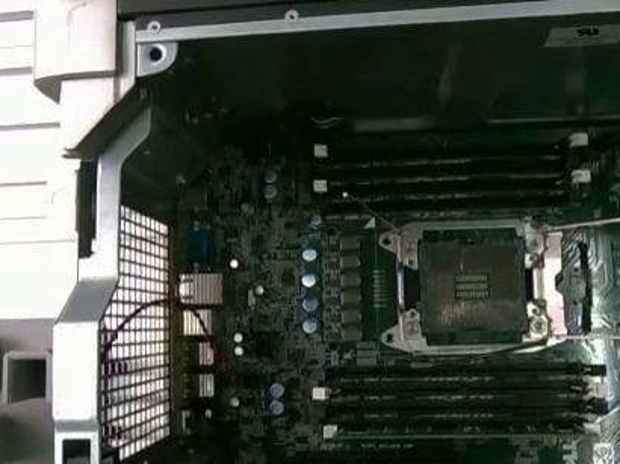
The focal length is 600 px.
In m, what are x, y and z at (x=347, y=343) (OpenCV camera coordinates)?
(0.021, 0.064, 0.338)

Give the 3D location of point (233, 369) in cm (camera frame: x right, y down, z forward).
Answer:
(-4.4, 7.9, 34.0)

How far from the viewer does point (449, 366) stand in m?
0.330

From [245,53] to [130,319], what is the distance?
11.5 cm

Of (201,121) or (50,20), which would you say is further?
(201,121)

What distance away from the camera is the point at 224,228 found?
353mm

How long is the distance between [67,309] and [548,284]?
9.80 inches

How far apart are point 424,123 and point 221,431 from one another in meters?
0.209

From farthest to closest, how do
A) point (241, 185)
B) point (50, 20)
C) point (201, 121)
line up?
point (241, 185)
point (201, 121)
point (50, 20)

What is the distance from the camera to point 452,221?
13.50 inches

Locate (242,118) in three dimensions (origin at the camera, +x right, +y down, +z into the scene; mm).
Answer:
(-35, -59, 321)

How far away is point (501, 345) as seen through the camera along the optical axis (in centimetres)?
33.0

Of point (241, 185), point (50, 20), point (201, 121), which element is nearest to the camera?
point (50, 20)

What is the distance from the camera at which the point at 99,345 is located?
203 mm

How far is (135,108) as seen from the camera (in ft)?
0.745

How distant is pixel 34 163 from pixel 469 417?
0.307 meters

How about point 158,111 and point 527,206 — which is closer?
point 158,111

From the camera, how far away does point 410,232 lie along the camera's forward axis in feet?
1.128

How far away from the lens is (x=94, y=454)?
0.197 meters

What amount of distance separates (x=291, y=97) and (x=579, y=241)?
17.9cm

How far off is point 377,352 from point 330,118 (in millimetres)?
132

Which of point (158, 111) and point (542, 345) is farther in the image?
point (542, 345)

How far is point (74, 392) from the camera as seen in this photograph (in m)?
0.200
